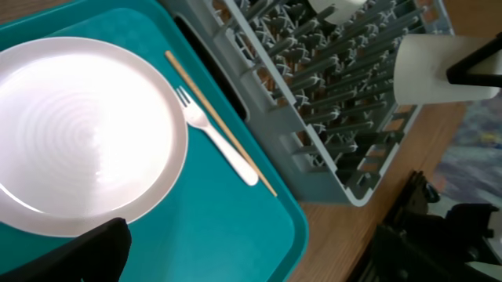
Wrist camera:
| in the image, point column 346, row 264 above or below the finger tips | Below |
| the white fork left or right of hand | Left |
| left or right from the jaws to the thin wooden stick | Left |
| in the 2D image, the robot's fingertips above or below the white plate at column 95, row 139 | Below |
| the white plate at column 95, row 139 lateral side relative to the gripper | Left |
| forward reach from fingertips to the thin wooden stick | 9 inches |
